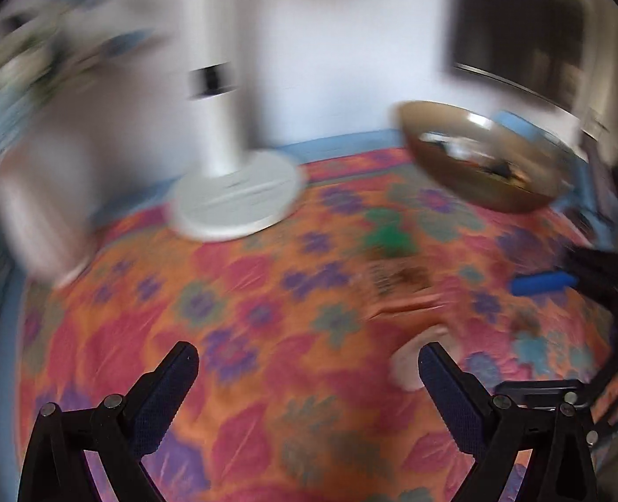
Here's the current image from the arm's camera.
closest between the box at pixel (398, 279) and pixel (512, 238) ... The box at pixel (398, 279).
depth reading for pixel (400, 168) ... 13 in.
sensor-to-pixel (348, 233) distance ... 10 in.
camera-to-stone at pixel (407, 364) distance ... 6 in.
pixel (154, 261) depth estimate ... 9 in.
